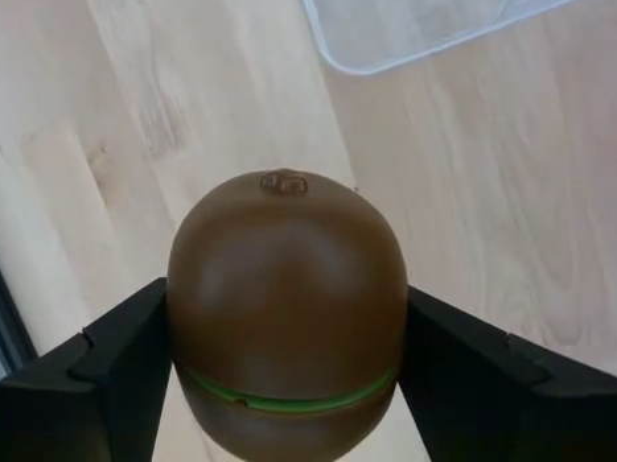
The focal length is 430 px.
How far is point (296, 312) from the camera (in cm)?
7.7
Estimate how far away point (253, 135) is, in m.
0.31
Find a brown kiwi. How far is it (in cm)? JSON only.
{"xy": [286, 310], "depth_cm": 7.7}
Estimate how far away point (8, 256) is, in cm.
35.6
